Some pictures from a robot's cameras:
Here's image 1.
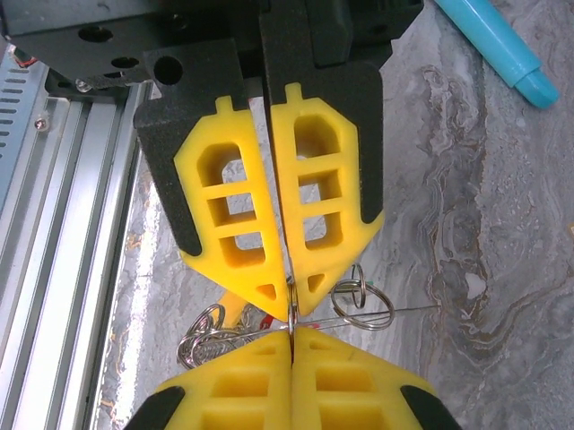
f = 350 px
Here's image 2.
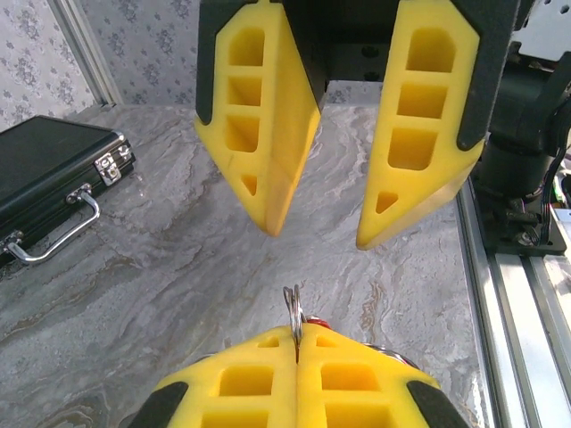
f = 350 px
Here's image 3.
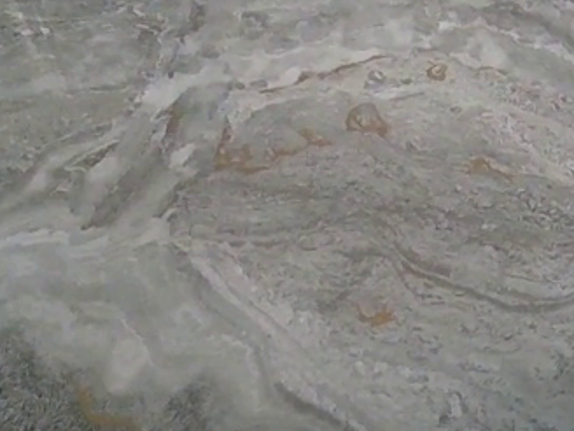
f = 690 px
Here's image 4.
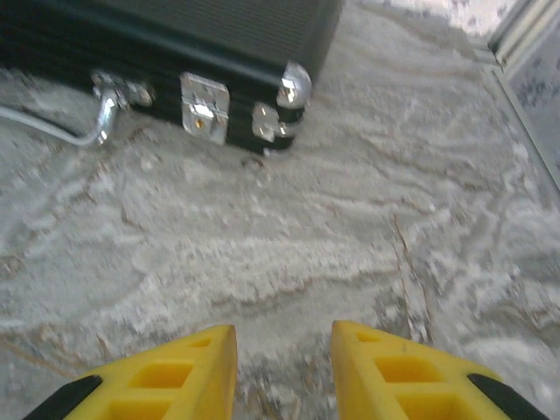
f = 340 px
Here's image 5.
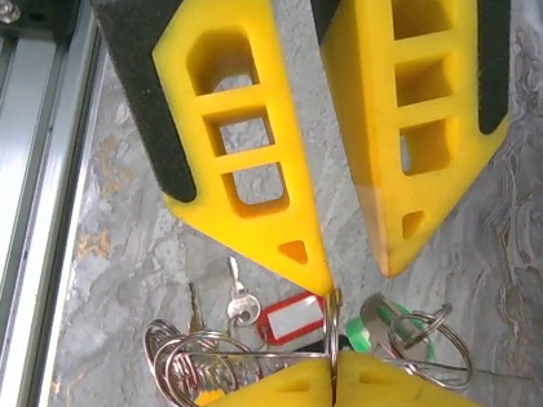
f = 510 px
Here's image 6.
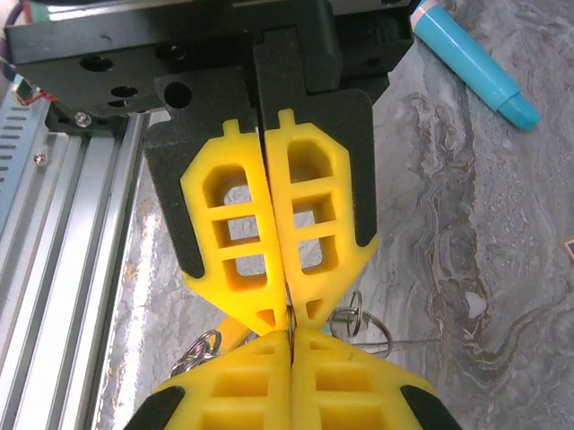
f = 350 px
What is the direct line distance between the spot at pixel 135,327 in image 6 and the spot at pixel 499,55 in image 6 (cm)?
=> 48.5 cm
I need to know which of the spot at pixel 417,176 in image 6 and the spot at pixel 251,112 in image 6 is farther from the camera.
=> the spot at pixel 417,176 in image 6
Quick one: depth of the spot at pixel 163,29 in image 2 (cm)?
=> 69.1 cm
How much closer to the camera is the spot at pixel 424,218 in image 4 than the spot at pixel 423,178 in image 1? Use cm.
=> 9.7 cm
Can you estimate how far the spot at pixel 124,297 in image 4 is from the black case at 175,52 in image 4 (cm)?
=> 12.2 cm
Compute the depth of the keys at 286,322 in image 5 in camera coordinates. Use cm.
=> 28.2 cm
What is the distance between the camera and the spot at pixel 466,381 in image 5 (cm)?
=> 27.9 cm
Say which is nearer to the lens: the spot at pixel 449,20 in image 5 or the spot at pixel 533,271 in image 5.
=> the spot at pixel 449,20 in image 5
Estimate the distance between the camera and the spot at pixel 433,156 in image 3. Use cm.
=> 21.4 cm
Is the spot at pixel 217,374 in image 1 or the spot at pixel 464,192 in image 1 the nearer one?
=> the spot at pixel 217,374 in image 1
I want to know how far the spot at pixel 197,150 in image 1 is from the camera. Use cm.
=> 8.3 cm
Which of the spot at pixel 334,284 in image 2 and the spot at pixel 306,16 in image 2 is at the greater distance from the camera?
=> the spot at pixel 334,284 in image 2
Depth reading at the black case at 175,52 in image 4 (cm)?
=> 17.1 cm
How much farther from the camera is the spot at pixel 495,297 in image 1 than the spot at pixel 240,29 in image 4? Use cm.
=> 10.6 cm
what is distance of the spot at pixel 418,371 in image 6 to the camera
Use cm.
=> 26.7 cm
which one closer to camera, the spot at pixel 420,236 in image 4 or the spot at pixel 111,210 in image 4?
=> the spot at pixel 111,210 in image 4
